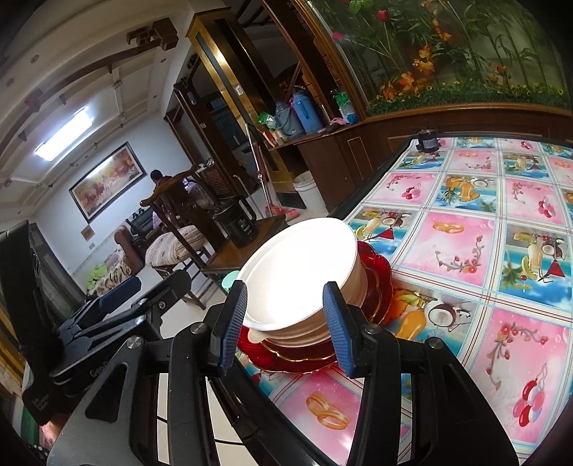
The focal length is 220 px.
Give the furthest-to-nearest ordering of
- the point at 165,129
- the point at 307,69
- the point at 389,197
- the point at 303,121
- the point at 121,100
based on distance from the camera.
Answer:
the point at 165,129
the point at 121,100
the point at 303,121
the point at 307,69
the point at 389,197

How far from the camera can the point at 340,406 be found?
0.517ft

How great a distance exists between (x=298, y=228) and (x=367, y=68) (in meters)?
1.430

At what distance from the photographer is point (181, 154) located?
174.43 inches

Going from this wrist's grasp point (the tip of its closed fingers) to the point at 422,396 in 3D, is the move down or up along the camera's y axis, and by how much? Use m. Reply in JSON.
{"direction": "down", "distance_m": 0.017}

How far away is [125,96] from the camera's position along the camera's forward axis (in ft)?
8.337

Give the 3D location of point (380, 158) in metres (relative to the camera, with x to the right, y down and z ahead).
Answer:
(0.691, -0.541, 1.407)

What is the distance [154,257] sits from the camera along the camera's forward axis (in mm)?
1621

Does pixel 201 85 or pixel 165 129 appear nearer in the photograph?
pixel 201 85

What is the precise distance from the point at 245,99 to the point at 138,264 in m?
3.510

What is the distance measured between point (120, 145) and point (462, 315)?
544.0 centimetres

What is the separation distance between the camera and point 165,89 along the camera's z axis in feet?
10.120

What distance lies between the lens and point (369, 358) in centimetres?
6.4

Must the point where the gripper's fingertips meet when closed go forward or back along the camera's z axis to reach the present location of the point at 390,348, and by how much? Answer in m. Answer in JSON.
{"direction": "back", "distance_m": 0.066}

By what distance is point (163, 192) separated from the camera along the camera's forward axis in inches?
42.56

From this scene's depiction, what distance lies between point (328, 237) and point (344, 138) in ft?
4.578

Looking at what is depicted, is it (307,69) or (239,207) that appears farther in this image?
(307,69)

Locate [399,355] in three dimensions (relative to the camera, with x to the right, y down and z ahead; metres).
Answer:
(0.040, 0.042, 0.060)

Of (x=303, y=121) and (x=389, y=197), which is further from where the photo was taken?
(x=303, y=121)

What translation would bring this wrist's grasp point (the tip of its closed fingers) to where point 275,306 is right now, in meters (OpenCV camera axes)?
(-0.009, 0.038, 0.090)

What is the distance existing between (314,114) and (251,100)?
0.728 m

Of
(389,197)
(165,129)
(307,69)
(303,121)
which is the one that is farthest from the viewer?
(165,129)

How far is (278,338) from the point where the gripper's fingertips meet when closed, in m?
0.085

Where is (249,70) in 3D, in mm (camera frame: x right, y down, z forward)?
(-351, -1694, 1807)

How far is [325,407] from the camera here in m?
0.163

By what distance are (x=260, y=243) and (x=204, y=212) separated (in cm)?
41.6

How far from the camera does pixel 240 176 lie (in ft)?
12.274
